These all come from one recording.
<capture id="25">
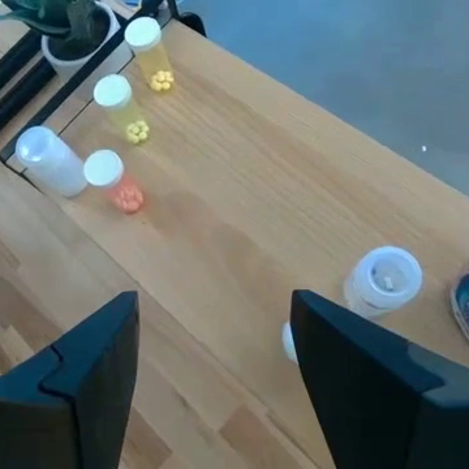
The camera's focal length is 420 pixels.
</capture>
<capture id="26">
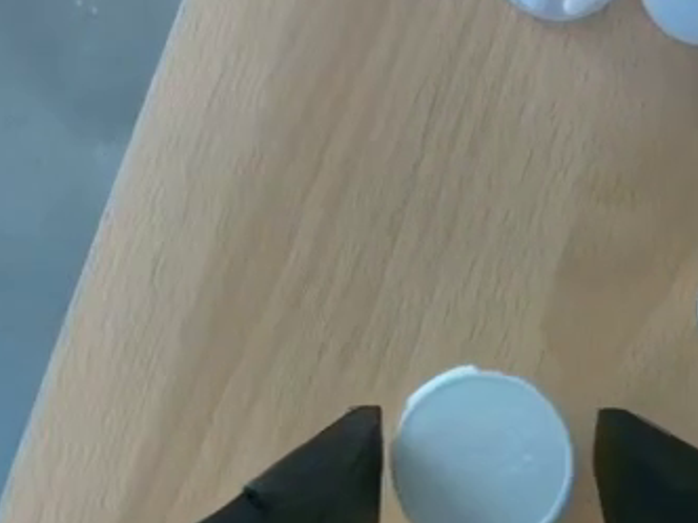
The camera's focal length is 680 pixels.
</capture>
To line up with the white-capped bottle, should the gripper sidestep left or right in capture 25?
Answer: left
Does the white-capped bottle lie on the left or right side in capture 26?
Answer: right
